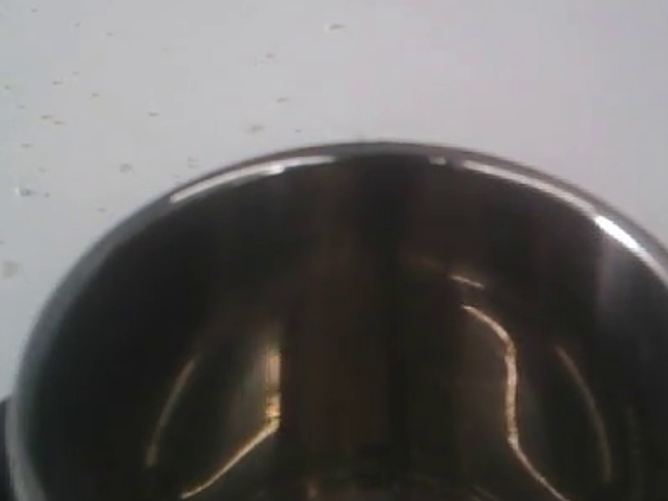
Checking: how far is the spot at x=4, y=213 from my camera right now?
23 centimetres
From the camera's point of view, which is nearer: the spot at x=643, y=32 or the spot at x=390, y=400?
the spot at x=390, y=400
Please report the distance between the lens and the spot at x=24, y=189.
24 centimetres
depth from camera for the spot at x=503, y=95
24 centimetres
